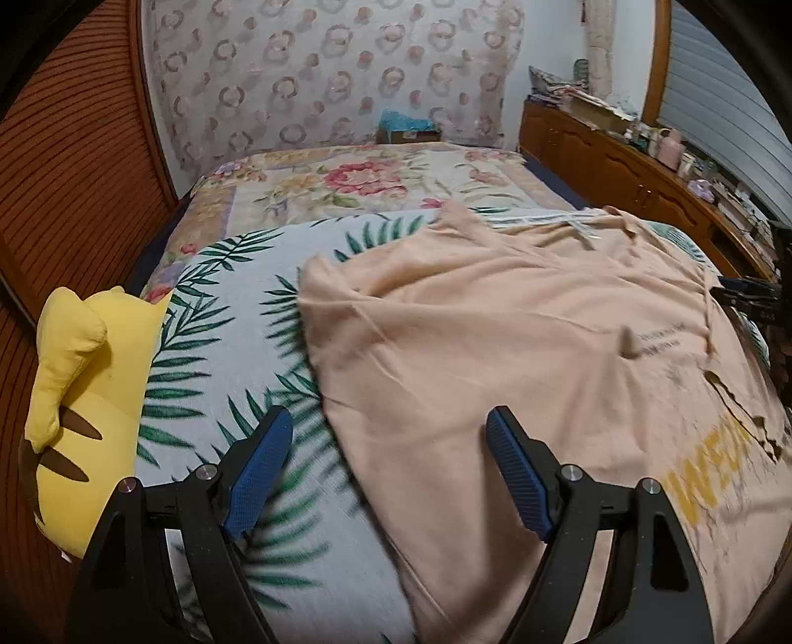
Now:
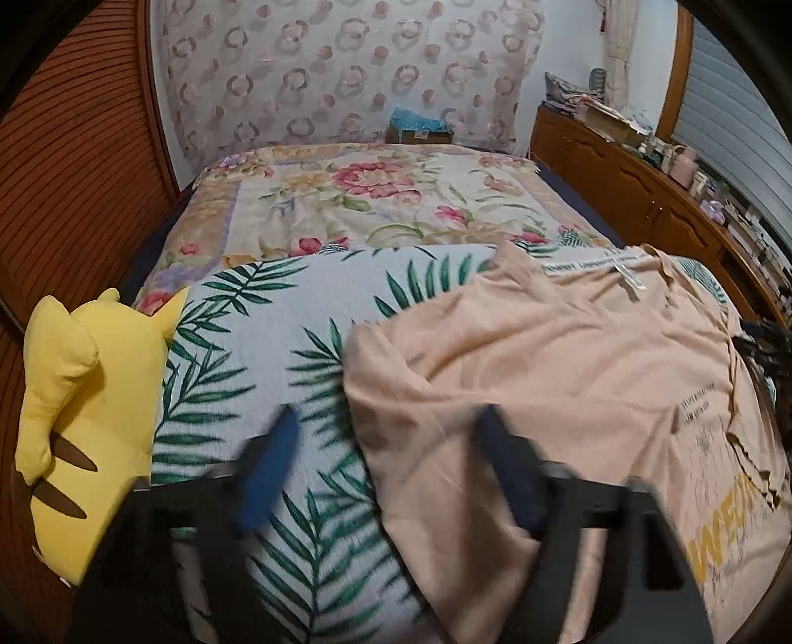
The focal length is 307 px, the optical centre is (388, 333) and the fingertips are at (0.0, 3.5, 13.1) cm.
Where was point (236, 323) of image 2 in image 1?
[223, 277]
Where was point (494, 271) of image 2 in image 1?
[437, 223]
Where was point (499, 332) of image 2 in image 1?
[437, 266]
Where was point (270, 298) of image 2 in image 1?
[251, 257]
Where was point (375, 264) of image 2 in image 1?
[337, 227]
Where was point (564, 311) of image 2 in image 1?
[505, 253]
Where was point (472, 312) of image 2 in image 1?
[412, 251]
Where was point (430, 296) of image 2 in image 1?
[380, 244]
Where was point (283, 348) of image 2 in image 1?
[258, 290]
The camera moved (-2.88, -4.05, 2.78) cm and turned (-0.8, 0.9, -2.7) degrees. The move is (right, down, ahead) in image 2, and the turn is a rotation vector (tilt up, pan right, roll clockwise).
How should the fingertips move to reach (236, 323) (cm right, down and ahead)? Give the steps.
In image 1: (223, 277)
Lens distortion: too large to triangulate
Depth by eye ≈ 15.4 cm
Right of the camera ≈ -8.4 cm
Down from the camera ≈ -0.5 cm
From the fingertips = (right, down, depth) − fingertips = (-8.4, -0.5, 15.4) − (0.0, 3.5, 13.1) = (-8.4, -4.0, 2.3) cm
Would closing now pinch that exact spot? no
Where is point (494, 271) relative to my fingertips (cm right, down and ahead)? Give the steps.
In image 1: (437, 223)
Lens distortion: small
Without the rotation = (437, 223) rotated by (0.8, -0.9, 2.7) degrees = (438, 221)
Shift in x = 438 − 494 = -56 px
Pixels from centre = 438 − 388 = 50 px
Depth = (focal length × move right − pixels from centre × move ahead) ÷ shift = (307 × (-2.88) − 50 × 2.78) ÷ (-56) = (-884.16 − 139) ÷ (-56) = -1023.16 ÷ (-56) = 18.3 cm
Right of the camera ≈ 6.6 cm
Down from the camera ≈ -3.9 cm
From the fingertips = (right, down, depth) − fingertips = (6.6, -3.9, 18.3) − (0.0, 3.5, 13.1) = (6.6, -7.4, 5.2) cm
Would closing now pinch that exact spot? no
